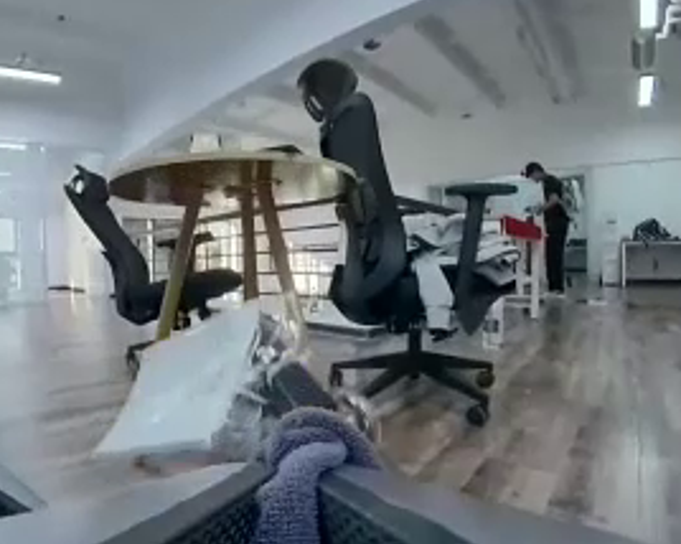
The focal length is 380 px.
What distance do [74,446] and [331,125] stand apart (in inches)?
50.81

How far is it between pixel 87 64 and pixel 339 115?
17.905ft

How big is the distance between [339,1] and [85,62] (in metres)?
4.223

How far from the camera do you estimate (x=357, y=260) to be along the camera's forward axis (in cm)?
125.4

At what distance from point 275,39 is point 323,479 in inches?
140.26

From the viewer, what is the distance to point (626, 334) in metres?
2.287

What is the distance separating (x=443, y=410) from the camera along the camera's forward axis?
1280 millimetres

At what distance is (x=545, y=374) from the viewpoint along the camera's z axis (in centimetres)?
160.5

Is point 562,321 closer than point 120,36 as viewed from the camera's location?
Yes

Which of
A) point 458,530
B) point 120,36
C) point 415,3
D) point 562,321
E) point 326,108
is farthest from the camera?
point 120,36

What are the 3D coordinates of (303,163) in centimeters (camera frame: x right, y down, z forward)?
(-6.5, -19.7, 68.0)

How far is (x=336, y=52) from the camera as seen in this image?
9.077ft

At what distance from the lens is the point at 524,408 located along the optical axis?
1.260 metres

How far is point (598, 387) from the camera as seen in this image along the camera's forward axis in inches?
54.67

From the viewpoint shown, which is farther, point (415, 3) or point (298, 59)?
point (298, 59)

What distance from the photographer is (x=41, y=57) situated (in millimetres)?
3981

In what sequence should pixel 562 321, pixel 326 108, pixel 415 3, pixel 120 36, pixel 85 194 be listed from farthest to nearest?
pixel 120 36, pixel 562 321, pixel 415 3, pixel 85 194, pixel 326 108

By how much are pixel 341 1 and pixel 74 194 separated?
2.308 meters

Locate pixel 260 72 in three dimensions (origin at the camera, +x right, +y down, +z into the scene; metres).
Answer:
(-0.664, -1.753, 3.074)

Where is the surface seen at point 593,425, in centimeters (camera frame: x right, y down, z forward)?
(80.6, 47.5, 107.3)

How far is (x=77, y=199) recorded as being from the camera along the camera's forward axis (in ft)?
5.033

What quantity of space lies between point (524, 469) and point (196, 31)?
472.9cm

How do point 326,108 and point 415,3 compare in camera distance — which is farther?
point 415,3
